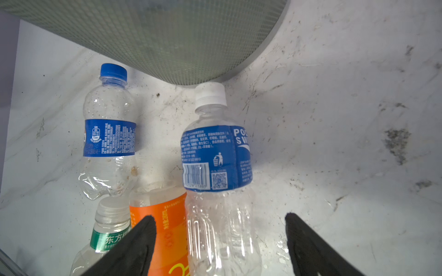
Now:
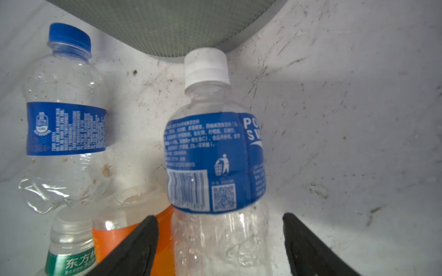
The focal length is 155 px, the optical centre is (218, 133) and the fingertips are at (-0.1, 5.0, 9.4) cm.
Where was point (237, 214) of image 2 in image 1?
[229, 193]
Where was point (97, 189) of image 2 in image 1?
[128, 184]
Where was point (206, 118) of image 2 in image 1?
[208, 129]
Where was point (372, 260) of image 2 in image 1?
[339, 238]
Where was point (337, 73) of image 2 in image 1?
[307, 94]
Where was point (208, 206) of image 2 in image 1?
[209, 186]
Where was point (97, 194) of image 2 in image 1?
[128, 188]
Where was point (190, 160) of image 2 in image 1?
[198, 156]
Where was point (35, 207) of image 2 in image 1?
[88, 194]
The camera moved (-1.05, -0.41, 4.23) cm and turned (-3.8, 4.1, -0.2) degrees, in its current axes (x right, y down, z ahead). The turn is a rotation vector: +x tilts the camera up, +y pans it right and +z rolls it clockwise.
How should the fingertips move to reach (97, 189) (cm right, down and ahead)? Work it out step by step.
Same point in image 1: (128, 184)
Lens distortion: small
Without the rotation = (128, 184) rotated by (3.8, -4.1, 0.2) degrees = (114, 175)
Shift in x = 114 − 97 = 17 px
Pixels from centre = 114 − 218 = -104 px
Depth = (focal length × move right − pixels from centre × move ahead) / shift = (155 × (-1.05) − (-104) × 4.23) / 17 = (-162.75 − (-439.92)) / 17 = 277.17 / 17 = 16.3 cm
Right of the camera ≈ -12.7 cm
Down from the camera ≈ 5.5 cm
From the fingertips = (right, down, depth) − fingertips = (-12.7, 5.5, 16.3) − (-0.1, 5.0, 9.4) = (-12.6, 0.5, 6.9) cm
Between the fingers? no
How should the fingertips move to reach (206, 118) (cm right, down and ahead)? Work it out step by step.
Same point in image 1: (208, 129)
Lens distortion: small
Without the rotation = (208, 129) rotated by (3.8, -4.1, 0.2) degrees = (197, 119)
Shift in x = 197 − 206 = -9 px, too small to triangulate
Depth by eye ≈ 8.0 cm
Right of the camera = (x − centre x) × depth / focal length = (206 − 218) × 8.0 / 155 = -0.6 cm
Down from the camera = (y − centre y) × depth / focal length = (118 − 133) × 8.0 / 155 = -0.8 cm
From the fingertips = (right, down, depth) − fingertips = (-0.6, -0.8, 8.0) − (-0.1, 5.0, 9.4) = (-0.5, -5.8, -1.4) cm
Between the fingers? no
